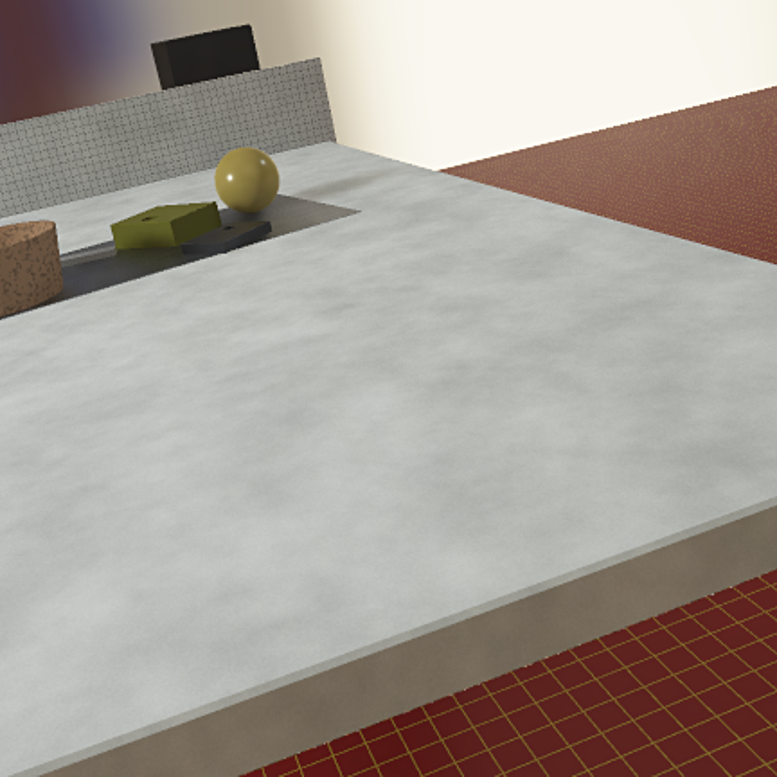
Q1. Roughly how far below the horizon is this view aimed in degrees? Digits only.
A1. 22

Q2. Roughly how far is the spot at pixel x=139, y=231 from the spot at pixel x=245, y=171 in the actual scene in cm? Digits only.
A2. 12

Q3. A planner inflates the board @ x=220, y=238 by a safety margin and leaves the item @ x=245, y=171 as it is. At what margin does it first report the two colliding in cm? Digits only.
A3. 5

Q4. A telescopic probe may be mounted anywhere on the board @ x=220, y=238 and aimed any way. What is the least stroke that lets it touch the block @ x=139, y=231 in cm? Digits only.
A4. 3

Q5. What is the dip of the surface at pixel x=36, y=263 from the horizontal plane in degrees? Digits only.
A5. 81

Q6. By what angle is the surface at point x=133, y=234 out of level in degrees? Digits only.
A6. 90

